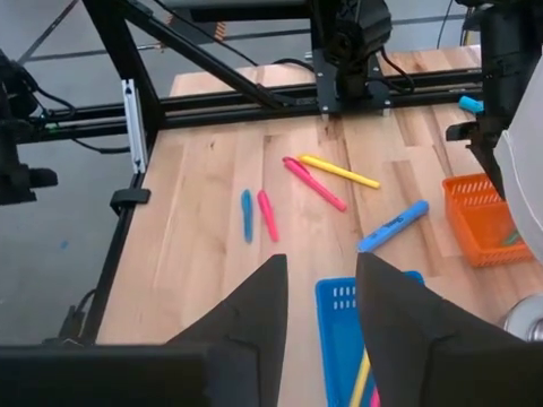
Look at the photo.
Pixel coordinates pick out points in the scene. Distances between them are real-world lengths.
What's the as-the-crow-flies distance from the point at (332, 68) to the point at (136, 147)?
Answer: 39.0 cm
Measure the straight-line distance from the point at (475, 25) to the point at (309, 195).
Answer: 29.3 cm
which is nearer, the point at (313, 139) or the point at (475, 25)
Answer: the point at (475, 25)
